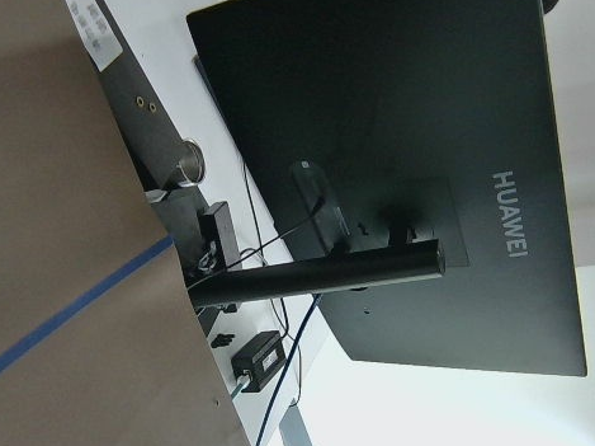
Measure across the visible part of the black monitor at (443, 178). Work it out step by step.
Actual size ≈ 31.3 cm
Edges: (263, 201), (559, 164)
Size in the image = sqrt((559 - 263)^2 + (201 - 164)^2) = 298 px
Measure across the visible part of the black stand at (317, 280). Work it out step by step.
Actual size ≈ 3.7 cm
Edges: (314, 258), (319, 293)
Size in the image = sqrt((319 - 314)^2 + (293 - 258)^2) = 35 px
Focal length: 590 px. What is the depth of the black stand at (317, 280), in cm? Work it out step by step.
Distance = focal length * actual size / size in the image = 590 * 3.7 / 35 = 62.4 cm
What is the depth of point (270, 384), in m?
0.879
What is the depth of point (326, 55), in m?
0.539
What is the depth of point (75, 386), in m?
0.454
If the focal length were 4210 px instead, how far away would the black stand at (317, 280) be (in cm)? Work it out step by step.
Distance = focal length * actual size / size in the image = 4210 * 3.7 / 35 = 445.1 cm
